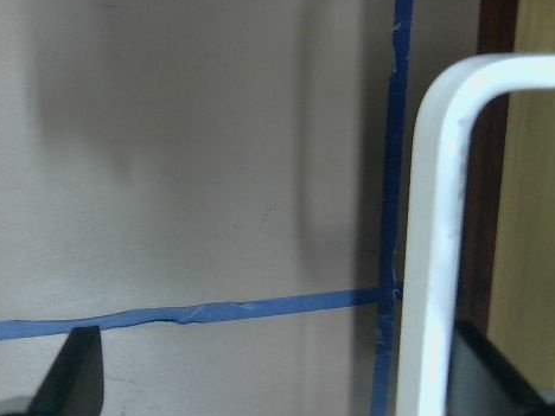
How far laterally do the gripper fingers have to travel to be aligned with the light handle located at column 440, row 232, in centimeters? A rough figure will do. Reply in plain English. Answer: 5 cm to the right or so.
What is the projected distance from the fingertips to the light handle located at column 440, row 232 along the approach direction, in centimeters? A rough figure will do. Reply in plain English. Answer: 1 cm ahead.
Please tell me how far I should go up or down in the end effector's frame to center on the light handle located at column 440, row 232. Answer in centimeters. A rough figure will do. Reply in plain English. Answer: Move 3 cm up.
